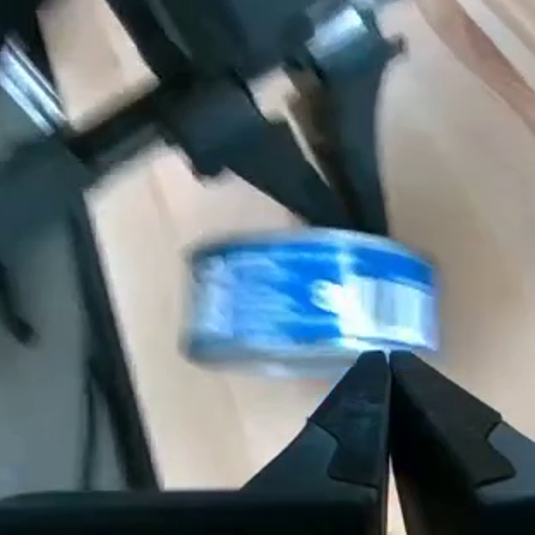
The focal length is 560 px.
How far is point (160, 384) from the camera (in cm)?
27.0
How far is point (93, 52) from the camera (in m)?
0.38
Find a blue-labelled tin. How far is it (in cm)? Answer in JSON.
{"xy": [312, 295], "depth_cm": 15.1}
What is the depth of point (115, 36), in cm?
36.8
